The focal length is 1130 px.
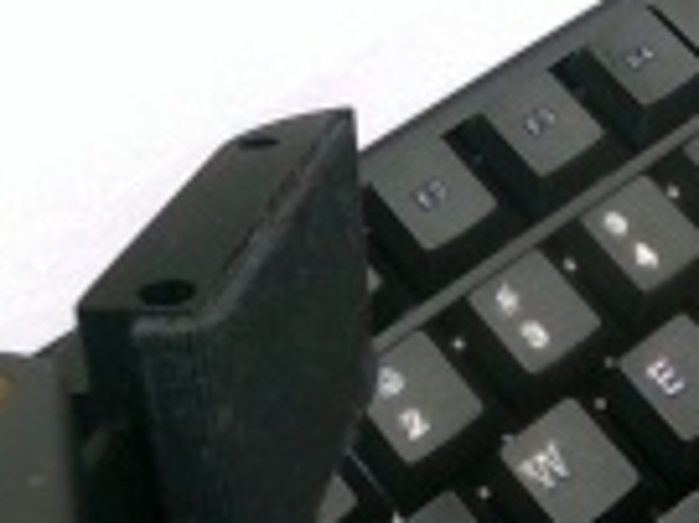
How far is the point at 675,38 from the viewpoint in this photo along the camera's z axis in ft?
0.53

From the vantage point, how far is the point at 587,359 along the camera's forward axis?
0.14 metres

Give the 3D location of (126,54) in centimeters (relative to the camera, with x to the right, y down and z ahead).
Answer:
(-3.4, -3.3, 19.6)

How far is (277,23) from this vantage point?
196mm

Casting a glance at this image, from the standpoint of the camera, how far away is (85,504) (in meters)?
0.07

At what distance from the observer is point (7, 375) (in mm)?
85

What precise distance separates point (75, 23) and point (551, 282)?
0.10m

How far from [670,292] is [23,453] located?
0.09m

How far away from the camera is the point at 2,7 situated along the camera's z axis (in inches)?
7.99

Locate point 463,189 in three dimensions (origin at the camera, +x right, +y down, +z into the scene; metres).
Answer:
(0.016, -0.010, 0.153)

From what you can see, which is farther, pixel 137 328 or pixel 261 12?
pixel 261 12

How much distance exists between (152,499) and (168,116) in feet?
0.37

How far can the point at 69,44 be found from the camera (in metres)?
0.20

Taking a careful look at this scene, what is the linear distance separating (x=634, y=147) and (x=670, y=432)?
0.04 m

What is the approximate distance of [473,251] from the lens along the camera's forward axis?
0.501 ft

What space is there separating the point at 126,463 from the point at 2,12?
0.451 feet

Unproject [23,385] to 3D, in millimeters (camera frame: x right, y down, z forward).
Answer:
(-22, 9, 84)

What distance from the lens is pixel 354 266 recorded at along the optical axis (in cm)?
11.2

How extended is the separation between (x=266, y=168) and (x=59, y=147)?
9.5 centimetres
